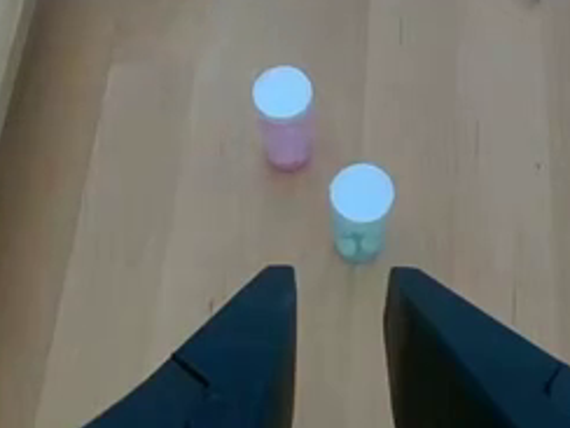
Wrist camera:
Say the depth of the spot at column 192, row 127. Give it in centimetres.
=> 40.0
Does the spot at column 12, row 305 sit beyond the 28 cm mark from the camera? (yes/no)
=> Yes.
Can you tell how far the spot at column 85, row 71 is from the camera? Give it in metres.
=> 0.417
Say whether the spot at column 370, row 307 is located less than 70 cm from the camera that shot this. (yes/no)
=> Yes.
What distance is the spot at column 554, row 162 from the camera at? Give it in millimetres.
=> 383
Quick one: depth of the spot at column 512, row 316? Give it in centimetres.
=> 35.6
